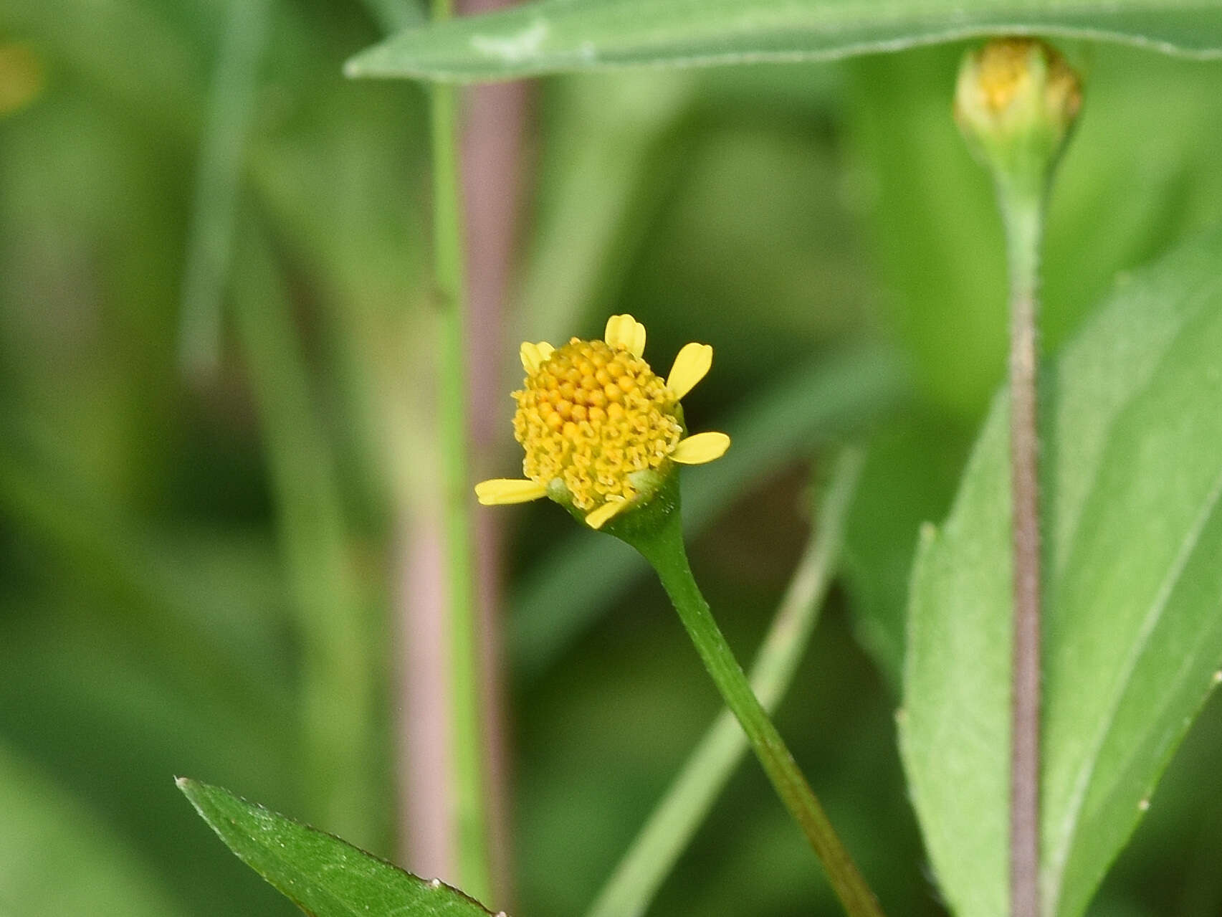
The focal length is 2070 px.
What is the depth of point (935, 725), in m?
0.076
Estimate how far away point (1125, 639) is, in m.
0.075
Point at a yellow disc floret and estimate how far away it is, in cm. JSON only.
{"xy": [594, 422], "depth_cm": 7.0}
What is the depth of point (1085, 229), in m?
0.110
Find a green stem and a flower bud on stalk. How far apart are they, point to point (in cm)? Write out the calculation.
Green stem: pixel (459, 489), depth ~ 9.0 cm
Flower bud on stalk: pixel (1017, 107), depth ~ 7.5 cm
Difference in the image plane ~ 2.6 cm
Depth difference = 9.0 - 7.5 = 1.5 cm
Straight-line distance = sqrt(difference in the image plane**2 + depth difference**2) = sqrt(2.6**2 + 1.5**2) = 3.0 cm
